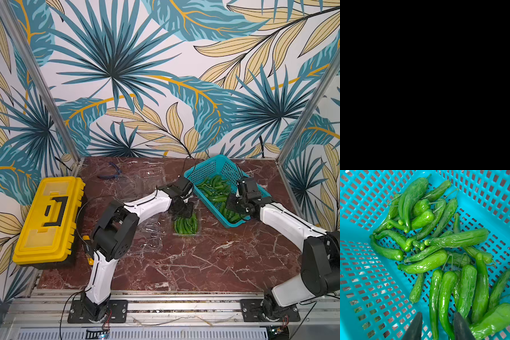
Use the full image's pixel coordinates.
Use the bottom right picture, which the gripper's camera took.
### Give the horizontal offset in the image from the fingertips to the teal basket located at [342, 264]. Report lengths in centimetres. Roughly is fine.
For the teal basket located at [342, 264]: 15cm to the left.

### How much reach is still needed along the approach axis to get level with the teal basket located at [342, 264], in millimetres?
Around 79mm to go.

